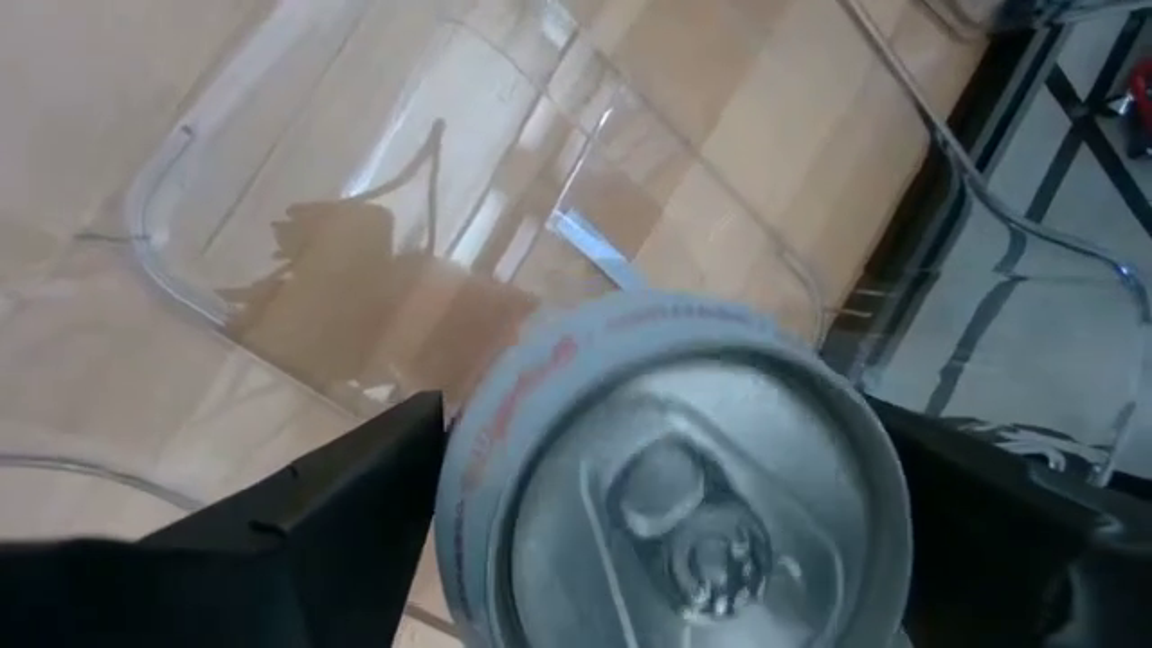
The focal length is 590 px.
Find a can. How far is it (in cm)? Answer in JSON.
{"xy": [674, 494], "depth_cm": 7.7}
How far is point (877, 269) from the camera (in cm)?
25.7
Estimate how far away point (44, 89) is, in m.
0.149
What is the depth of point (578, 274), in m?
0.207
